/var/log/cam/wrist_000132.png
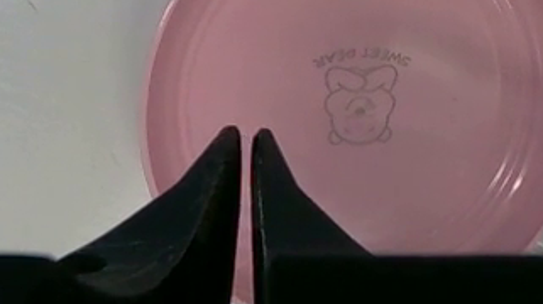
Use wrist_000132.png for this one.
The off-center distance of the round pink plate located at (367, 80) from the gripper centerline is 4.8 centimeters to the right.
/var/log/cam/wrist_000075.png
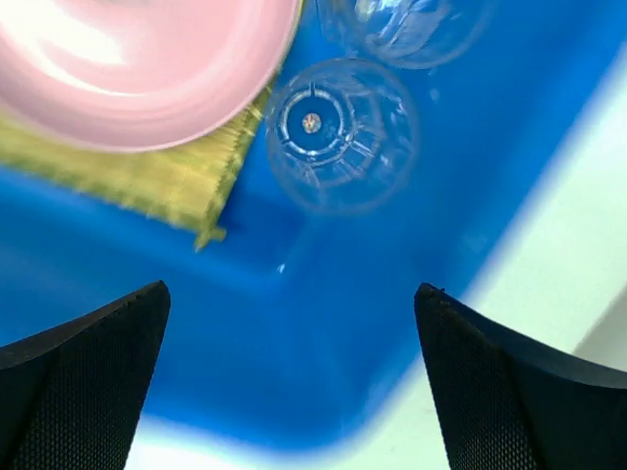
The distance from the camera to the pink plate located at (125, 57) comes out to 24.6 centimeters.
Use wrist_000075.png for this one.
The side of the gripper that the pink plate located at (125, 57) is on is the left.
